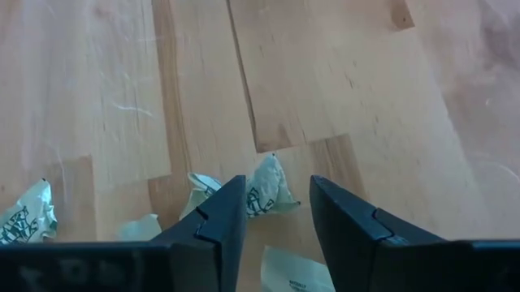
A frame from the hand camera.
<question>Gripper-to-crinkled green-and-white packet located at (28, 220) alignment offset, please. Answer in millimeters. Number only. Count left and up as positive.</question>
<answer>+125, -25</answer>
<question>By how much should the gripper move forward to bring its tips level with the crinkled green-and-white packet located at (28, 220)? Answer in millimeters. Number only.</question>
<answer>12</answer>
